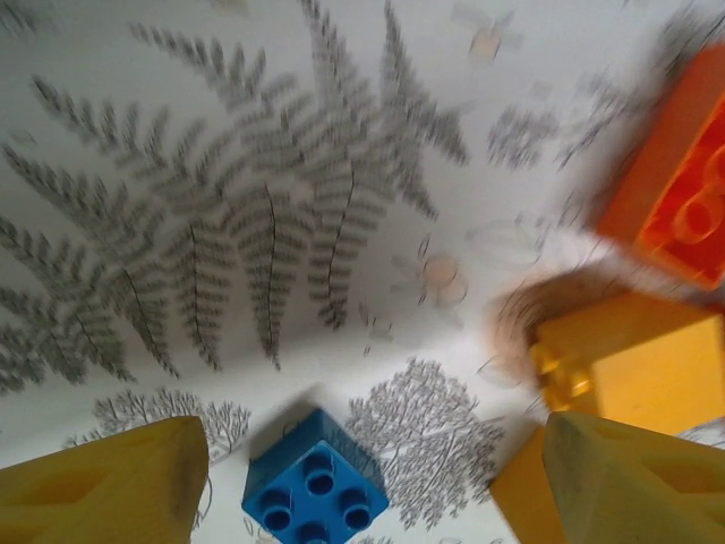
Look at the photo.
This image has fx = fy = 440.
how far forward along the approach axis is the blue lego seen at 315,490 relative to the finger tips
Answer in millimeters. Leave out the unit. 16
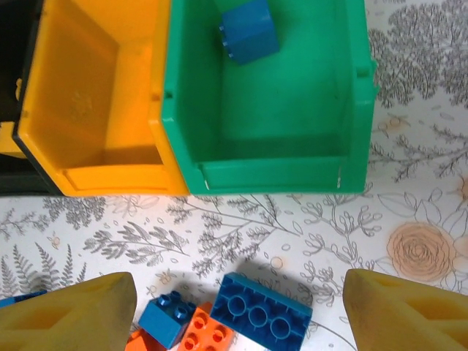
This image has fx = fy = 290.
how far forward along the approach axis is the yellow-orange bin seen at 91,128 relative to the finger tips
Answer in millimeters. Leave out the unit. 190
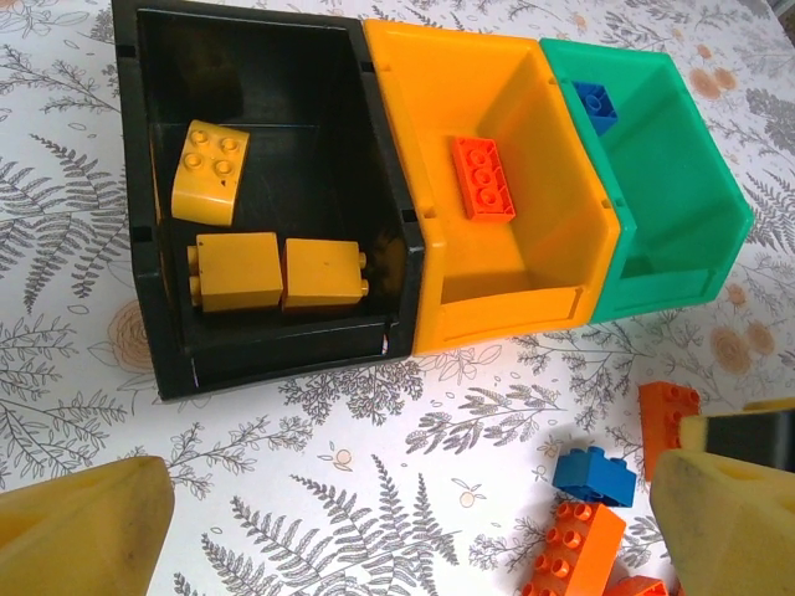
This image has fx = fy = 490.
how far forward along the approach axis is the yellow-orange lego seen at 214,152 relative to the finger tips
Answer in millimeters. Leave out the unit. 206
